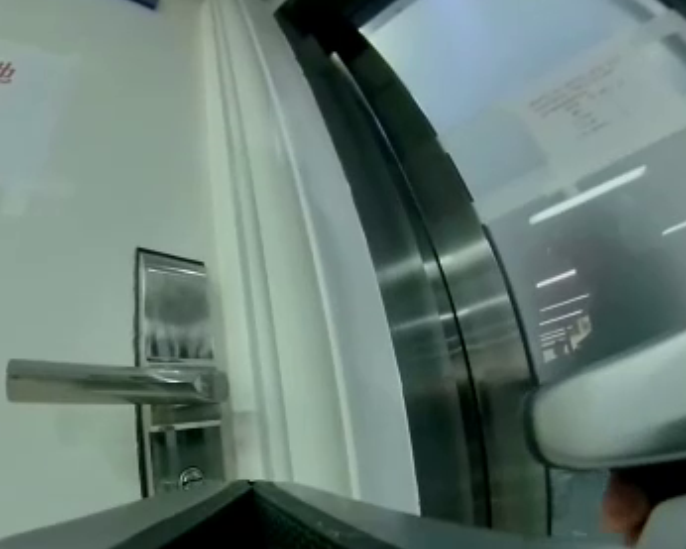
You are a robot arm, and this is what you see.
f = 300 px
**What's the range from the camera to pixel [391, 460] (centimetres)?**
35.2 cm

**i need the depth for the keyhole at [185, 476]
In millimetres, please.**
158 mm

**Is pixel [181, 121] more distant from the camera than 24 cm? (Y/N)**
Y

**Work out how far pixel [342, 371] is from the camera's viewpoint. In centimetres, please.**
28.5 cm

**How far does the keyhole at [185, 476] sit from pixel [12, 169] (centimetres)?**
28.6 cm

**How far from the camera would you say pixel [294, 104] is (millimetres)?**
601 mm

